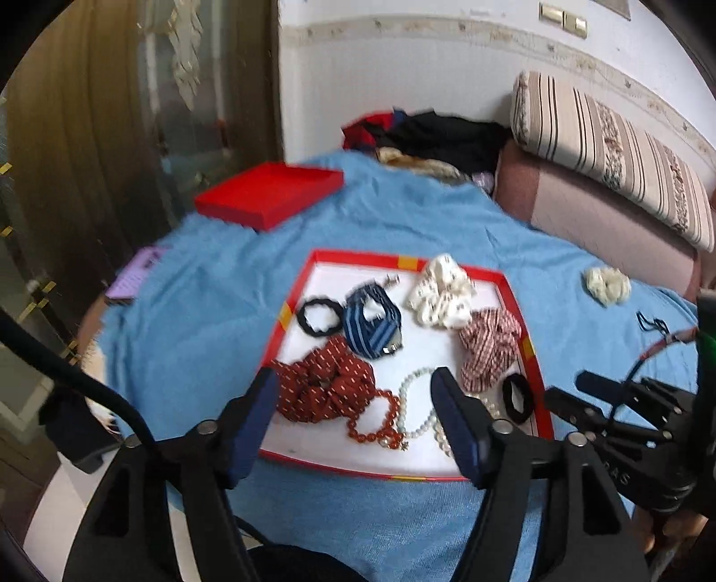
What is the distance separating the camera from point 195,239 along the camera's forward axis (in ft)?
1.297

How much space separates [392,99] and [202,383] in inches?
39.01

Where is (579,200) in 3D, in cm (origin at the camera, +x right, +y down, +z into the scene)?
(54.6, -24.3, 47.3)

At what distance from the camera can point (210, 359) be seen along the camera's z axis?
254mm

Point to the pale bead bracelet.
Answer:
(414,403)

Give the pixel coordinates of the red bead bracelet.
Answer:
(373, 423)

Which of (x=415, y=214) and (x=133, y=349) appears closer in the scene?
(x=133, y=349)

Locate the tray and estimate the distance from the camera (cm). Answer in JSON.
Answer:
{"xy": [534, 367], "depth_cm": 23.5}

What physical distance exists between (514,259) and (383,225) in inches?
9.45

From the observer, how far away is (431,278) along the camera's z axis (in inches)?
12.22

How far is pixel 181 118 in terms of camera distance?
57.5 cm

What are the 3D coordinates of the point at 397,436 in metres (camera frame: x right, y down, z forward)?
(0.033, 0.110, 0.202)

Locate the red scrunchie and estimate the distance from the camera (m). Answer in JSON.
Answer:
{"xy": [324, 383], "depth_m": 0.209}

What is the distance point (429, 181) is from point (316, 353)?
0.518 m

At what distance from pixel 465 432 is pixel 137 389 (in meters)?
0.323

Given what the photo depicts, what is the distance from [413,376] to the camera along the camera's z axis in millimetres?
246

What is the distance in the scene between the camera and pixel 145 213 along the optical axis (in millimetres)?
613

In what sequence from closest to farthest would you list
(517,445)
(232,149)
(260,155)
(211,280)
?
(517,445)
(211,280)
(232,149)
(260,155)

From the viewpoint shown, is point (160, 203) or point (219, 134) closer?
point (160, 203)

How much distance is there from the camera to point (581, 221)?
0.490 m

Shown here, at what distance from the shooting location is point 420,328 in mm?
291
